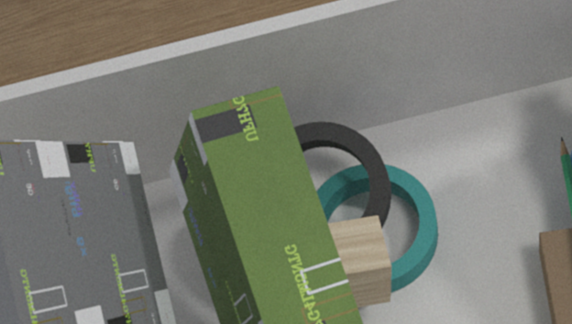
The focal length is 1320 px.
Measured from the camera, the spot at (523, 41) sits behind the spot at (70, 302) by 26.1 cm.
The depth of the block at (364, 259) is 91.8 cm.
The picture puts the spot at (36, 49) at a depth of 233.1 cm.
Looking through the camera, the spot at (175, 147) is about 104.0 cm away.
